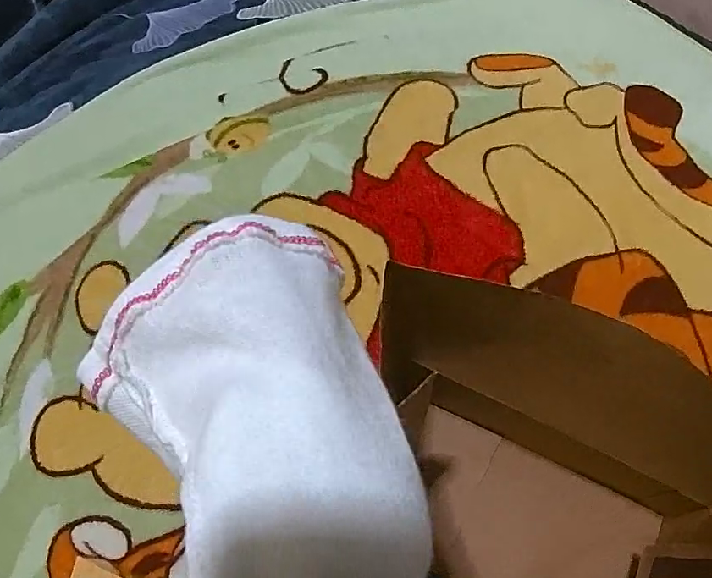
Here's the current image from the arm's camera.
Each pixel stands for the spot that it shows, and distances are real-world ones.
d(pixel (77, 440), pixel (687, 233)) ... 60.5 centimeters
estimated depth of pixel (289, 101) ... 59.8 centimeters
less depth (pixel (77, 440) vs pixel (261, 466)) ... Pixel (261, 466)
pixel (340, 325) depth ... 10.1 centimeters
